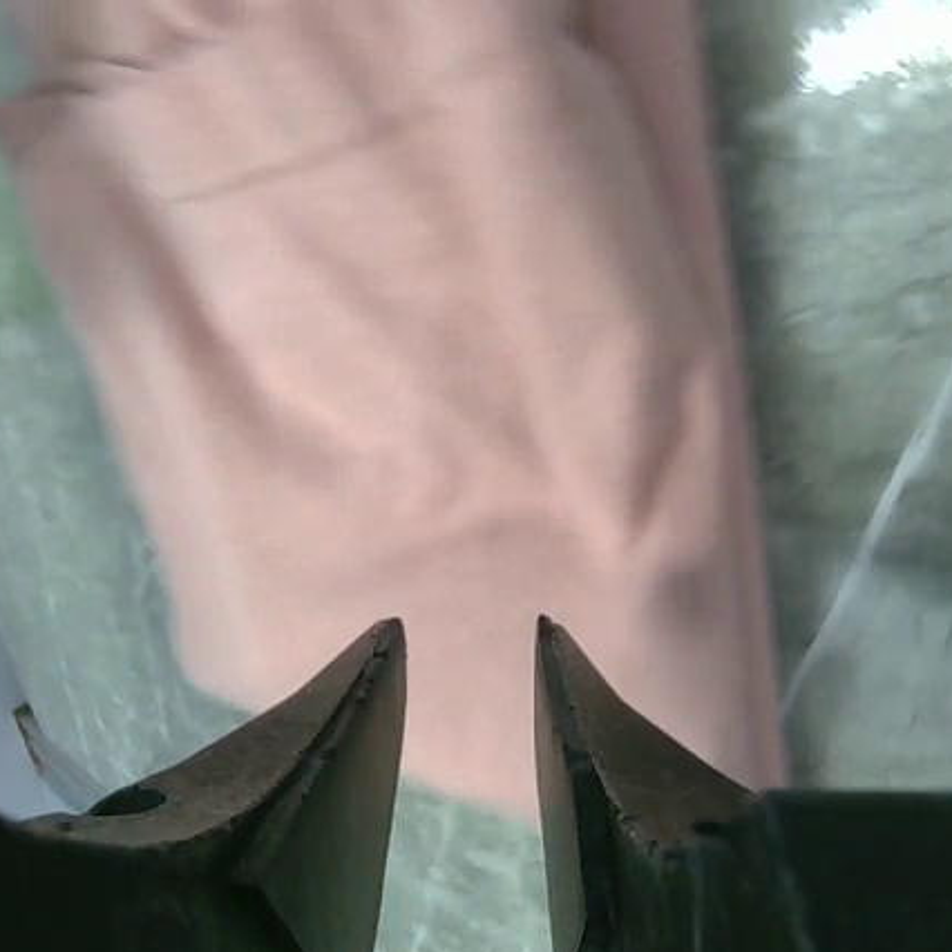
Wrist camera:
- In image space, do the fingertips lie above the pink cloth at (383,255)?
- no
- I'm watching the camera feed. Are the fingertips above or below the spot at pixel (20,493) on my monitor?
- below
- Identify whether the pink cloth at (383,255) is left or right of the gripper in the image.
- left
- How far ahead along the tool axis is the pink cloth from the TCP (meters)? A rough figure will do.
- 0.07 metres
